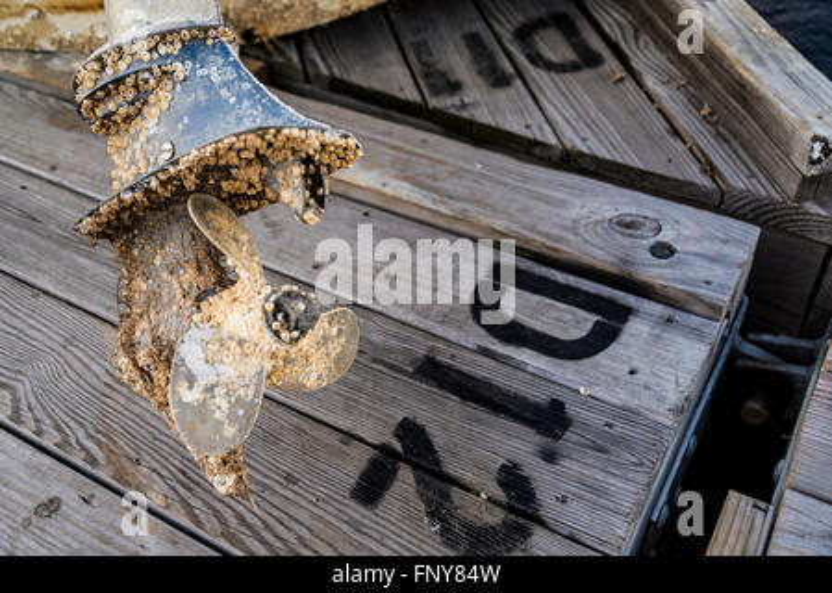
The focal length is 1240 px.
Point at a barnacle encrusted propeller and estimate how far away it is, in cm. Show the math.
Location: (249, 341)
Edges: (228, 449), (251, 236)
Size in pixels = sqrt((251 - 228)**2 + (449 - 236)**2) = 214 px
Actual size ~ 16.6 cm
Depth = focal length * actual size / size in pixels = 1240 * 16.6 / 214 = 96.2 cm
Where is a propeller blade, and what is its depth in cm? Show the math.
Location: (215, 388)
Edges: (214, 454), (215, 328)
Size in pixels = sqrt((215 - 214)**2 + (454 - 328)**2) = 126 px
Actual size ~ 9.7 cm
Depth = focal length * actual size / size in pixels = 1240 * 9.7 / 126 = 95.5 cm
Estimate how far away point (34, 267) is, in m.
1.365
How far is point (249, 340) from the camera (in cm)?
95.7
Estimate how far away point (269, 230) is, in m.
1.417
